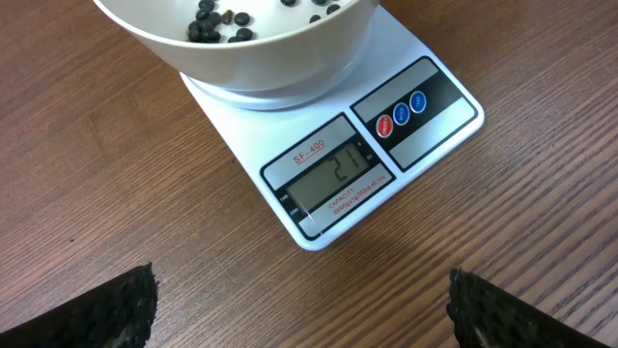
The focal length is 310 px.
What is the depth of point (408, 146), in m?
0.202
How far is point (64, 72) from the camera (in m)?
0.263
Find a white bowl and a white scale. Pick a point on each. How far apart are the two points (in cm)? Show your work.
White bowl: at (266, 63), depth ≈ 14.4 cm
White scale: at (331, 153), depth ≈ 20.1 cm
Offset in the image plane ≈ 5.0 cm
Depth offset = 20.1 - 14.4 = 5.7 cm
Straight-line distance = √(offset in the image plane² + depth offset²) = √(5.0² + 5.7²) = 7.6 cm
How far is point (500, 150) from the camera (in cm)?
21.6
